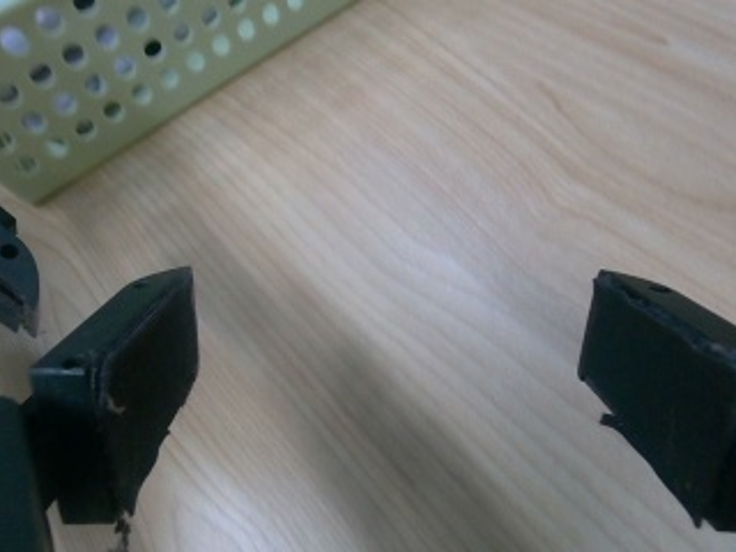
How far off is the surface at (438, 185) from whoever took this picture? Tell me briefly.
213 millimetres from the camera.

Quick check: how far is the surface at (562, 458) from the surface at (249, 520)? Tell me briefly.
Roughly 101 millimetres.

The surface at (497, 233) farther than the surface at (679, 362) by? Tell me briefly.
About 127 millimetres further away.

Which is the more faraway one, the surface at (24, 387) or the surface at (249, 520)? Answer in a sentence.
The surface at (24, 387) is farther.

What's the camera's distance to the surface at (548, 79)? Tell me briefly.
About 235 millimetres.

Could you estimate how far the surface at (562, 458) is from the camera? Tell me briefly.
Looks like 160 millimetres.

